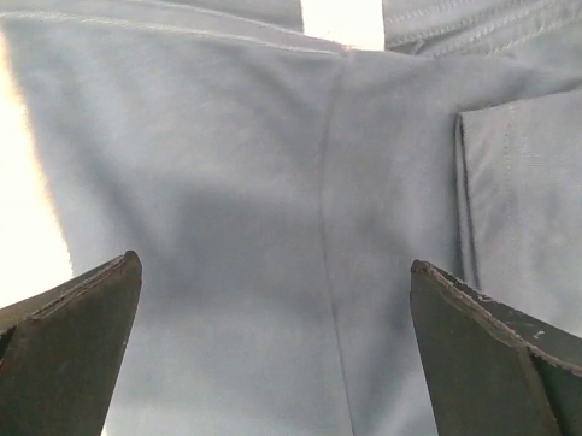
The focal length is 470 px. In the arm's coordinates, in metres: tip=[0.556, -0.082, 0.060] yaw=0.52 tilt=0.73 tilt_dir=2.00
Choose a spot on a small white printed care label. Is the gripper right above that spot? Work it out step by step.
Small white printed care label: at (340, 1)
Going straight down, the gripper lands at: (271, 245)
Error right in the image ≈ 0.025 m
Error up in the image ≈ 0.088 m
Image right, in the arm's axes = (cos(yaw), sin(yaw)) = (cos(0.52), sin(0.52)) = (0.868, 0.497)
Image up, in the arm's axes = (-sin(yaw), cos(yaw)) = (-0.497, 0.868)
Move = error right * image right + error up * image up = 0.025 * (0.868, 0.497) + 0.088 * (-0.497, 0.868) = (-0.022, 0.089) m
New position = tip + move = (0.556, -0.082) + (-0.022, 0.089) = (0.534, 0.007) m
Distance to move = sqrt((-0.022)^2 + 0.089^2) = 0.092 m
Lined up (within 0.02 m)? 0.092 >= 0.02, so no
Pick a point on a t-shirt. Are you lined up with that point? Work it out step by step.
T-shirt: at (276, 166)
Going straight down, the gripper lands at: (271, 245)
Error right in the image ≈ 0.003 m
Error up in the image ≈ 0.031 m
Image right, in the arm's axes = (cos(yaw), sin(yaw)) = (cos(0.52), sin(0.52)) = (0.868, 0.497)
Image up, in the arm's axes = (-sin(yaw), cos(yaw)) = (-0.497, 0.868)
Move = error right * image right + error up * image up = 0.003 * (0.868, 0.497) + 0.031 * (-0.497, 0.868) = (-0.013, 0.028) m
New position = tip + move = (0.556, -0.082) + (-0.013, 0.028) = (0.543, -0.054) m
Distance to move = sqrt((-0.013)^2 + 0.028^2) = 0.031 m
Lined up (within 0.02 m)? 0.031 >= 0.02, so no
